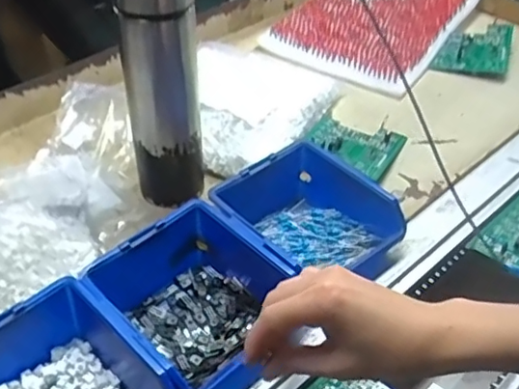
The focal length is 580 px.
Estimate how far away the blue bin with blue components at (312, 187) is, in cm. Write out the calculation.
Endpoints: (223, 182), (387, 267)
Actual size ≈ 16.2 cm
Apparent size = √((387 - 223)² + (267 - 182)²) = 185 px
Distance from the camera = focal length × actual size / apparent size = 580 × 16.2 / 185 = 50.8 cm
